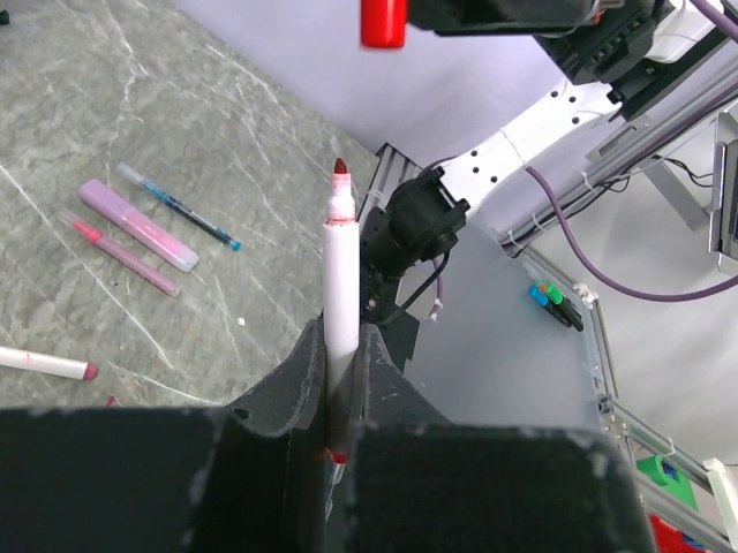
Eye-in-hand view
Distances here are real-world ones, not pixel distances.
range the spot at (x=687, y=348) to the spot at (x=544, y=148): 0.922 m
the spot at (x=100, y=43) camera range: 0.529 m
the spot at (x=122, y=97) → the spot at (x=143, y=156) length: 0.088 m
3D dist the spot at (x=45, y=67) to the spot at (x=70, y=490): 0.585 m
